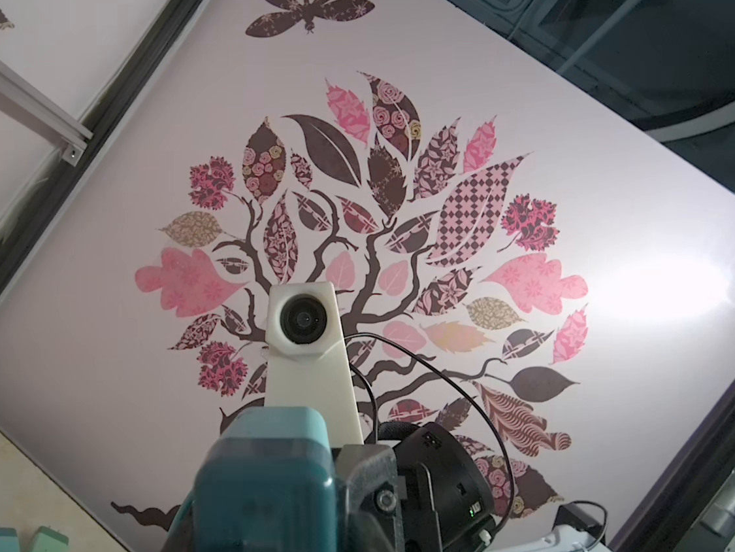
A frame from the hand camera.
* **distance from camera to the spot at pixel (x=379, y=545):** 8.2 centimeters
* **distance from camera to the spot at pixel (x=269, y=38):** 73.3 centimeters
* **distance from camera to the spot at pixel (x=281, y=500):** 7.6 centimeters
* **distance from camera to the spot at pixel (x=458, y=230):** 73.9 centimeters
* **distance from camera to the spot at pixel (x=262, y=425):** 9.4 centimeters
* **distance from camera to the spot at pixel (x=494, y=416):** 72.1 centimeters
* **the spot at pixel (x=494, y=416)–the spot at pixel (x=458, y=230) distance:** 27.3 centimeters
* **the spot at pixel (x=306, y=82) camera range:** 73.4 centimeters
